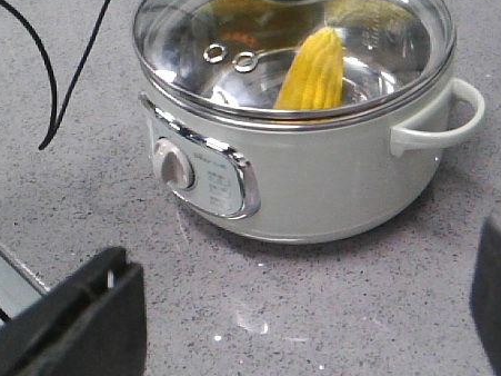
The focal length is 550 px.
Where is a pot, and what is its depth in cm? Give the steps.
Pixel: (298, 168)
Edges: (146, 120), (467, 82)
Size in pixels = √((467 − 146)² + (120 − 82)²) = 323 px
Physical size ≈ 22.5 cm
Distance from the camera = focal length × physical size / size in pixels = 550 × 22.5 / 323 = 38.3 cm
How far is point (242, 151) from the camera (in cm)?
34.6
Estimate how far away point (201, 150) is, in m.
0.35
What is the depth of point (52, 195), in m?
0.48
